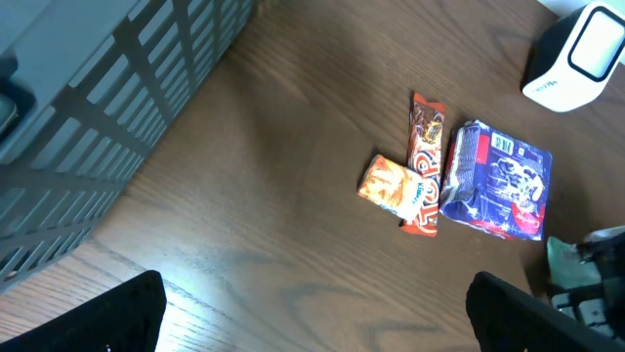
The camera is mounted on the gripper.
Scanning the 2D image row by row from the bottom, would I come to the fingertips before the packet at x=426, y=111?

yes

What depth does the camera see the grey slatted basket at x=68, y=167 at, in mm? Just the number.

176

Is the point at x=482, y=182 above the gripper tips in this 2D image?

yes

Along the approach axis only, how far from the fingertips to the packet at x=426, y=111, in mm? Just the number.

333

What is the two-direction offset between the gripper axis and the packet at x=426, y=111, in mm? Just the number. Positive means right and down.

(+144, +32)

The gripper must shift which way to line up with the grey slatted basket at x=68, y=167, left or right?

left

